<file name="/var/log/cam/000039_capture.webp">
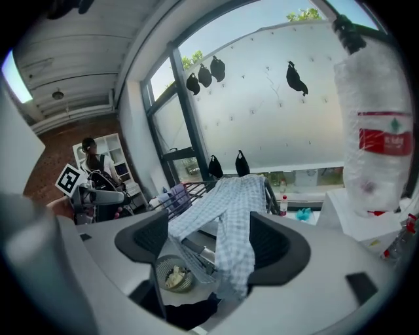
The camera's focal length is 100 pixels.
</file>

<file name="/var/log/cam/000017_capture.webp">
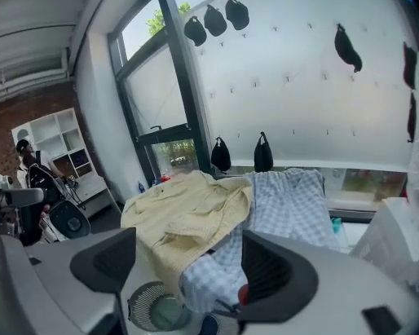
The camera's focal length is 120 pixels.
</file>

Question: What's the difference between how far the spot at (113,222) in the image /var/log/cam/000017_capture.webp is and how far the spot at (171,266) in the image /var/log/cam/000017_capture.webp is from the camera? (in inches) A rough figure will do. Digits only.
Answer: 51

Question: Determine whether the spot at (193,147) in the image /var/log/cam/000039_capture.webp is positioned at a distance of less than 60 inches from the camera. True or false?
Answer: true

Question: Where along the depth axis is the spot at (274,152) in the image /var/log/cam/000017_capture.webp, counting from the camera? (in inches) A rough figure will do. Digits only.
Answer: 32

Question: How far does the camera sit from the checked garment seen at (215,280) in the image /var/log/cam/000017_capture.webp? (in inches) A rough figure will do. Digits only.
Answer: 7

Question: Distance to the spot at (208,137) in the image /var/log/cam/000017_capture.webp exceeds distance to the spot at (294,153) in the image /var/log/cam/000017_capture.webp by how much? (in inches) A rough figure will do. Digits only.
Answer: 8

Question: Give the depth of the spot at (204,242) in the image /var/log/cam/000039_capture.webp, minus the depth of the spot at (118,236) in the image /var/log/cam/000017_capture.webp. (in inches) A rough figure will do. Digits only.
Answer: 40

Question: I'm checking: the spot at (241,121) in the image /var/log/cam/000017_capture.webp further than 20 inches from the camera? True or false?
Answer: true

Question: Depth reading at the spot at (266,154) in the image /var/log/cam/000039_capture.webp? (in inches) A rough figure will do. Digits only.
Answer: 30

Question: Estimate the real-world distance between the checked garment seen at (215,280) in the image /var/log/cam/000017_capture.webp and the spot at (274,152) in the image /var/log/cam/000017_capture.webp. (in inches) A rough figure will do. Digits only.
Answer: 32

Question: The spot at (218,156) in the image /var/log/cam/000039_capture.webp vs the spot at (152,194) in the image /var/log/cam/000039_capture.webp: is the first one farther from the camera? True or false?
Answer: false

